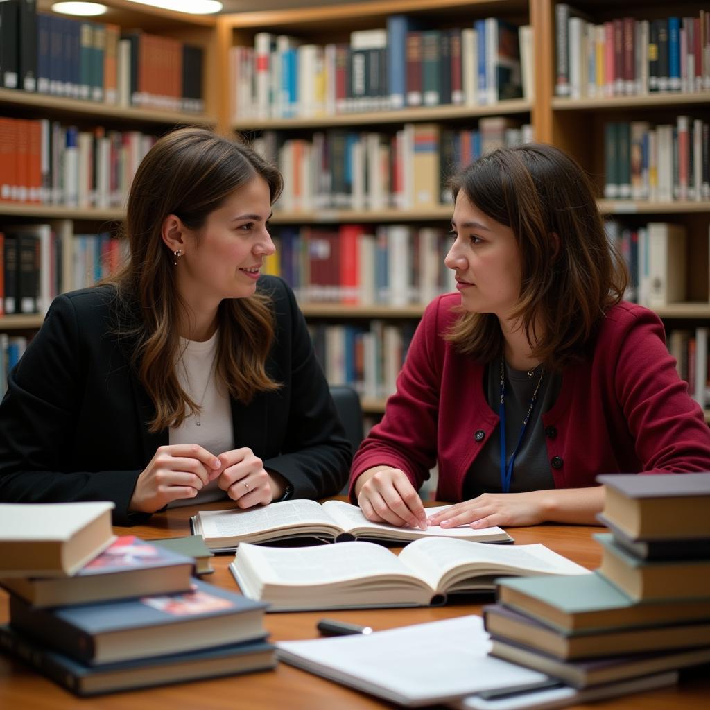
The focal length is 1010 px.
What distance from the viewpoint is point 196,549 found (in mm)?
1361

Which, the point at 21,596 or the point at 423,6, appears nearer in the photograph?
the point at 21,596

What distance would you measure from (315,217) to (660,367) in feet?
7.61

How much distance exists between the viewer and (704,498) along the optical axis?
1031mm

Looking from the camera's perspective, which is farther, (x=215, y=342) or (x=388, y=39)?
(x=388, y=39)

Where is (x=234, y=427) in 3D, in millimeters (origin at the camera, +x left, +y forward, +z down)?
(249, 2086, 149)

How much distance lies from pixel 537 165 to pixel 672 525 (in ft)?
3.43

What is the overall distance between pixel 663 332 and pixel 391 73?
2.17 metres

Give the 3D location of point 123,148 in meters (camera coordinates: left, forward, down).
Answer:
(0.89, 3.88, -0.79)

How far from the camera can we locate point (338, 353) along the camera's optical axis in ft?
13.2

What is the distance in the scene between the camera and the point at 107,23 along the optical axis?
4.10 m

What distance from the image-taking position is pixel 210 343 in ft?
6.88

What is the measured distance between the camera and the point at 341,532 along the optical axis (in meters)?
1.59

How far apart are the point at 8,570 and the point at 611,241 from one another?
4.73 ft

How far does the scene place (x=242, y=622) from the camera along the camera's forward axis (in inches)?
41.9

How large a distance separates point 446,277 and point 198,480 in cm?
227

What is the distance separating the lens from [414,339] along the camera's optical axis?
2.19 m

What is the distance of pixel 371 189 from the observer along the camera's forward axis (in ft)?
12.9

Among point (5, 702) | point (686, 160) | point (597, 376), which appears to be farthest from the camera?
point (686, 160)

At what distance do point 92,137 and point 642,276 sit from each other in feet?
6.77

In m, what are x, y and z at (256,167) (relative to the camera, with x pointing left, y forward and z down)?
(0.20, 2.07, -0.38)

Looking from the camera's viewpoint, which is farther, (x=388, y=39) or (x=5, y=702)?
(x=388, y=39)

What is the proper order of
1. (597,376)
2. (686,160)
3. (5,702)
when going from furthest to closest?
(686,160) → (597,376) → (5,702)
